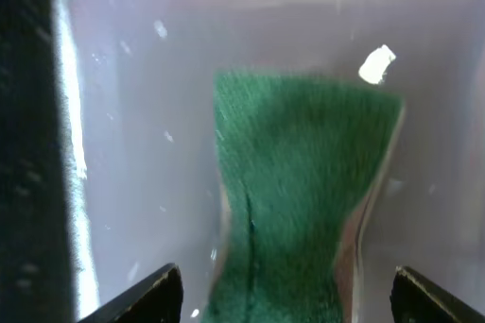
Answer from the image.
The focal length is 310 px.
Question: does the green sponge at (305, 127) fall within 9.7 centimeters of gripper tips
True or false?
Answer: true

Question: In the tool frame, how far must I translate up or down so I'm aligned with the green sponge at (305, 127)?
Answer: up: 4.4 centimeters

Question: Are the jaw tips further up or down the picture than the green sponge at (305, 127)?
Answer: down

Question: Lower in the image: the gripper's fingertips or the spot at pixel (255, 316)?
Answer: the spot at pixel (255, 316)

